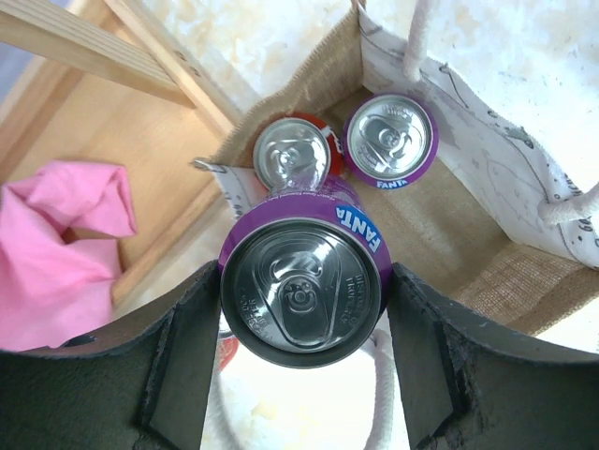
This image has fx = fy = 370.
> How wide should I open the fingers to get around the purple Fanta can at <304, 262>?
61 millimeters
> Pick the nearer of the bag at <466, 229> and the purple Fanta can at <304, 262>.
The purple Fanta can
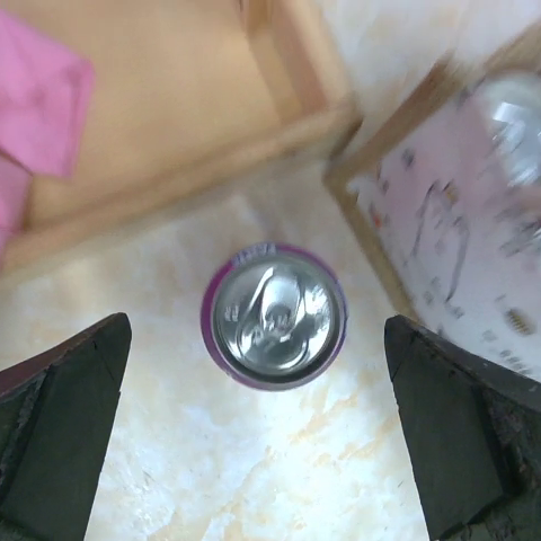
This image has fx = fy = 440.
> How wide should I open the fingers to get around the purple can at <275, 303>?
60 millimeters
